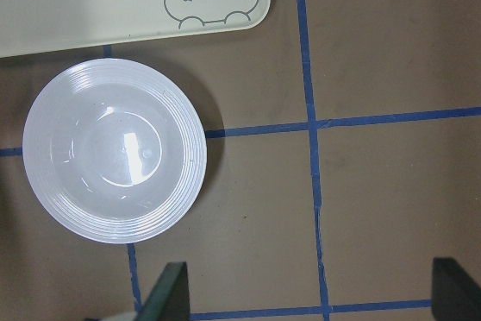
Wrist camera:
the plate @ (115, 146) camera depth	50.3 centimetres.
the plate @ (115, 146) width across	22.1 centimetres.
